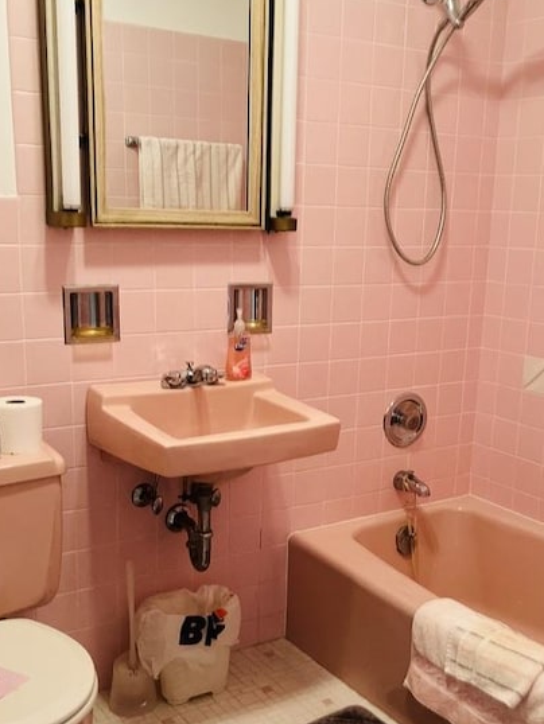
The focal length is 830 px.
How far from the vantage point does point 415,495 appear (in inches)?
108

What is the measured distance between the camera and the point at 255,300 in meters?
2.35

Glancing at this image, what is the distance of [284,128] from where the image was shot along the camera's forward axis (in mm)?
2223

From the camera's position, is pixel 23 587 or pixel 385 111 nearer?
pixel 23 587

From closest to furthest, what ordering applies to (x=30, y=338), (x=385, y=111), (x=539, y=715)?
(x=539, y=715)
(x=30, y=338)
(x=385, y=111)

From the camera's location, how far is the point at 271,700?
2.29m

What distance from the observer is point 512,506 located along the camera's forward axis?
275cm

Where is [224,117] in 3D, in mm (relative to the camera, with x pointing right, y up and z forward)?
(-122, 634, 2190)

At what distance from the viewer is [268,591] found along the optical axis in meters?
2.56

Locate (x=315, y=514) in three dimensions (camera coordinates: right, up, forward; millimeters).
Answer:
(138, -482, 2588)

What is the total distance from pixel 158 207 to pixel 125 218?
0.09 meters

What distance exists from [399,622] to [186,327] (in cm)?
96

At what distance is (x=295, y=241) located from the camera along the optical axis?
7.80ft

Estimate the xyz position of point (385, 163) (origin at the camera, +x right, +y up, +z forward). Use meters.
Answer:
(0.34, 0.59, 2.48)

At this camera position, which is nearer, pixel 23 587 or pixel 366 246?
pixel 23 587

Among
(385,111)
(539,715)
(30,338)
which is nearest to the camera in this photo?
(539,715)

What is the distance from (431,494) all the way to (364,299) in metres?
0.73

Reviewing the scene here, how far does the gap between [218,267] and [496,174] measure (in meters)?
1.04

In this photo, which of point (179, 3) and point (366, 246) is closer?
point (179, 3)

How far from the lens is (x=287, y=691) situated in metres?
2.34

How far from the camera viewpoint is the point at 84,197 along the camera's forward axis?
2028mm

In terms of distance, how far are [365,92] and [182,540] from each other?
1.39 meters

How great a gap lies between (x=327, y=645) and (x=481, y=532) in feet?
2.25
